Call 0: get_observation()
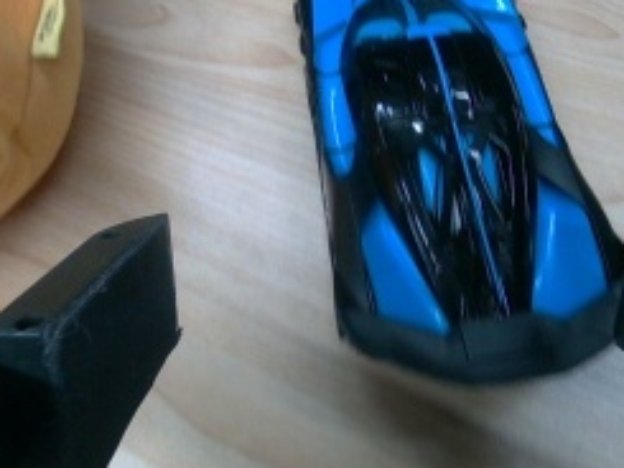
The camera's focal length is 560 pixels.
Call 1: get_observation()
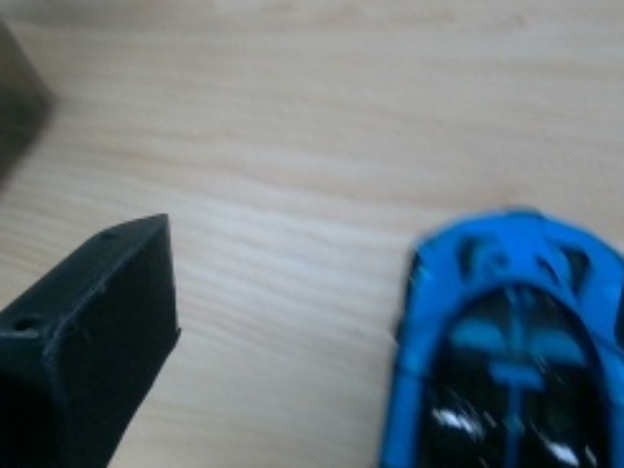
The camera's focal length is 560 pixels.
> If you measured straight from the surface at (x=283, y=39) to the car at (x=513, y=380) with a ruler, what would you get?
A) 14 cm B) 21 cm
B)
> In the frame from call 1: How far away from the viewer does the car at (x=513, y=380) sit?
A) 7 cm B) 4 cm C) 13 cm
C)
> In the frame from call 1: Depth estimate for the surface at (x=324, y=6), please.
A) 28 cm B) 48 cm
A)
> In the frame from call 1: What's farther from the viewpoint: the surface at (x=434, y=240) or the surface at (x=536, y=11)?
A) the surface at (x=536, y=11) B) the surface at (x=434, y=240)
A)
